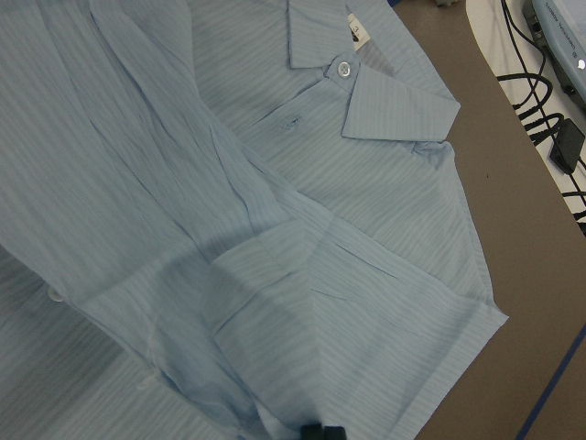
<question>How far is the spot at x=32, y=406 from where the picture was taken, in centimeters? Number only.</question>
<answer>23.4</answer>
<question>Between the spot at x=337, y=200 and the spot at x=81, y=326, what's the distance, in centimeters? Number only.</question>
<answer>19.5</answer>
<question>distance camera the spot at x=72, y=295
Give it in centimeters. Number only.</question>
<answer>21.9</answer>
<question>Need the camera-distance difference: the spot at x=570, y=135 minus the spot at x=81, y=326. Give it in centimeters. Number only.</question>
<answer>37.6</answer>
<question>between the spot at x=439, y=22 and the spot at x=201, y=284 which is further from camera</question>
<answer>spot at x=439, y=22</answer>
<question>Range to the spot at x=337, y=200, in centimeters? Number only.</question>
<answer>33.2</answer>
